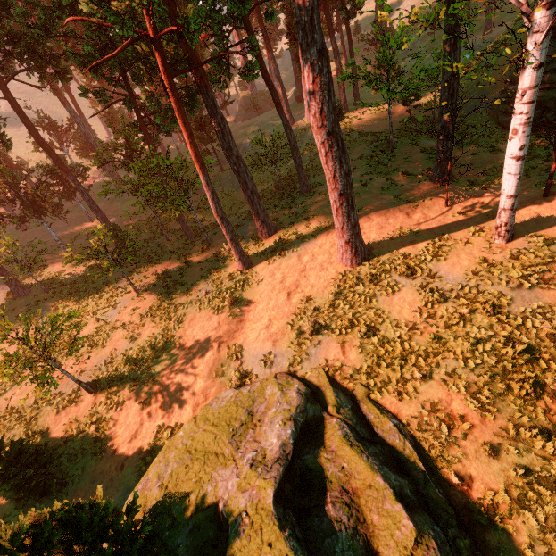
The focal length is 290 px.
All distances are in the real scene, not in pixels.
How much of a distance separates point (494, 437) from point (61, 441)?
55.9 feet

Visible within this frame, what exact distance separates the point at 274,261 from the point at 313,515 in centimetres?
1274

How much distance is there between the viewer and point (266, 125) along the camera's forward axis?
3995 cm

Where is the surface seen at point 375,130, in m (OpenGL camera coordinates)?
(9.67, 14.61, -28.22)

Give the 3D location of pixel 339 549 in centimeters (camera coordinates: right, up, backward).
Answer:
(116, -507, -533)

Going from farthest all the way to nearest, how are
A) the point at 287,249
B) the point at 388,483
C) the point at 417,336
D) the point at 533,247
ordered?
the point at 287,249
the point at 533,247
the point at 417,336
the point at 388,483

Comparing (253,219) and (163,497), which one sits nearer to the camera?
(163,497)

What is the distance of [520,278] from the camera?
34.9ft

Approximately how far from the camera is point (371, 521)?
19.1 feet

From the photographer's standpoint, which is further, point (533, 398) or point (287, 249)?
point (287, 249)

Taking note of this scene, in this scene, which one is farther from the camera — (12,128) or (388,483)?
(12,128)

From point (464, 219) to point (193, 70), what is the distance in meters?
15.8

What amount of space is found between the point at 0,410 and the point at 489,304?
77.2 ft

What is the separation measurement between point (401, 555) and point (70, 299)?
85.3 ft

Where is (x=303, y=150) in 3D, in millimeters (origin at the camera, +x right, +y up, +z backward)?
(2796, 13681, -30562)

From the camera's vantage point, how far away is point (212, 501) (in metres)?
6.87

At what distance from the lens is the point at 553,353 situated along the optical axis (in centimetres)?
902

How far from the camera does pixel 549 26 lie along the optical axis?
26.1 ft

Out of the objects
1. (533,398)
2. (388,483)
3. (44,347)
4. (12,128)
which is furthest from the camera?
(12,128)

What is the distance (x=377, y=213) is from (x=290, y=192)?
9.78 meters

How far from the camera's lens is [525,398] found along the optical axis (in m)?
8.41

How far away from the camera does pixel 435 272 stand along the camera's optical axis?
12.4 meters

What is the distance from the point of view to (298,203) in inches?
852
